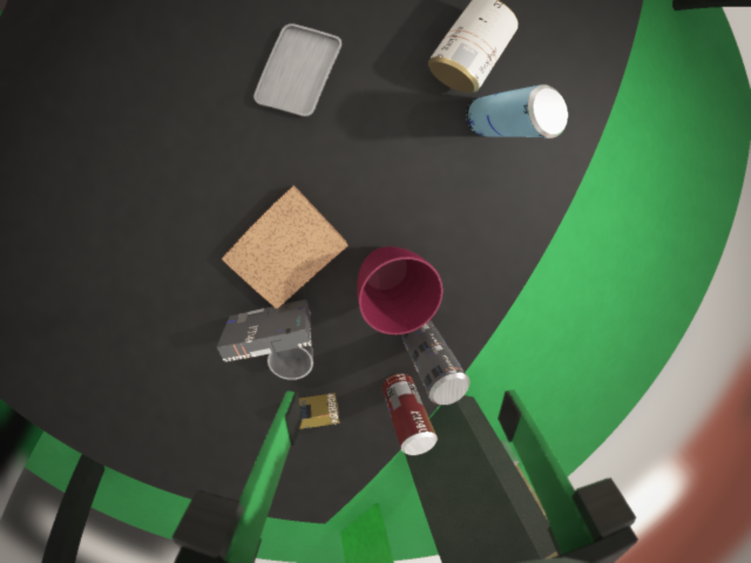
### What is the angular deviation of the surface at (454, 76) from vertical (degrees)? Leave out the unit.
0

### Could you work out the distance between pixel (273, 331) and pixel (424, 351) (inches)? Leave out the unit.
7.4

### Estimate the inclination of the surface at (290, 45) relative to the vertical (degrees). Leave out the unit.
90

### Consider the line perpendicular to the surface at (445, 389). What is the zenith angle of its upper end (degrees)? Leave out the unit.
1

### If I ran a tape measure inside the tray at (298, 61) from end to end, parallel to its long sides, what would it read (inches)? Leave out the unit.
3.9

